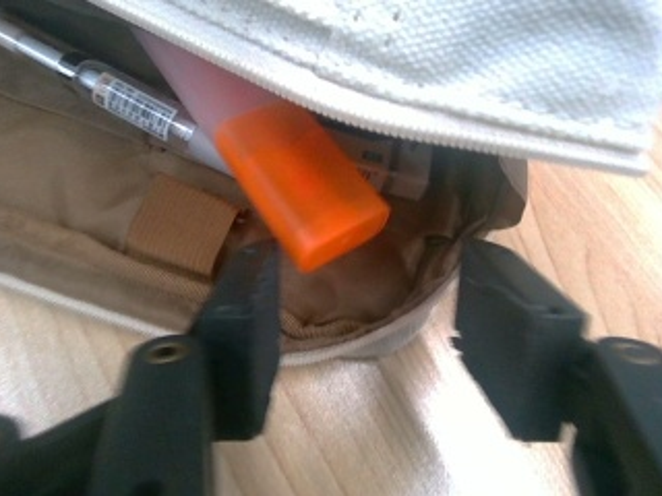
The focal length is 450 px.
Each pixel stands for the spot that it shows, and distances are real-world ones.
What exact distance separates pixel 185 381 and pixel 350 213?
0.044 m

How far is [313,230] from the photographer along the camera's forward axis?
0.087 m

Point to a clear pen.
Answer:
(38,50)

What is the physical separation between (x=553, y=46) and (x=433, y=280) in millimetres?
67

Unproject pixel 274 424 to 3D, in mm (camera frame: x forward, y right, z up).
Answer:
(115, -15, -45)

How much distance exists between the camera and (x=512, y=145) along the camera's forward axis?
0.071 m

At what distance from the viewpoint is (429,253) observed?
0.125 meters

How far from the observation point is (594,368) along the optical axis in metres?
0.065

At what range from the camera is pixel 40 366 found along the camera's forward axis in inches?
4.53

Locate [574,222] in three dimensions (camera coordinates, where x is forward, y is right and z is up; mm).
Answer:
(145, 79, 8)

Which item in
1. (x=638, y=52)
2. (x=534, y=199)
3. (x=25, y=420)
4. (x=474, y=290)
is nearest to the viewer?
(x=638, y=52)

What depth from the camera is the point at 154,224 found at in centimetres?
12.6

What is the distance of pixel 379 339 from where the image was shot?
0.404 feet

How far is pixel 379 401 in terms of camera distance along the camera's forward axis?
12.0 centimetres

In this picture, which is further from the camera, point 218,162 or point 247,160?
point 218,162

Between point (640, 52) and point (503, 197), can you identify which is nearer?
point (640, 52)

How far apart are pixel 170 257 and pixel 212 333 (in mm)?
60

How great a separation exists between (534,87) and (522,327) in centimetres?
3.7
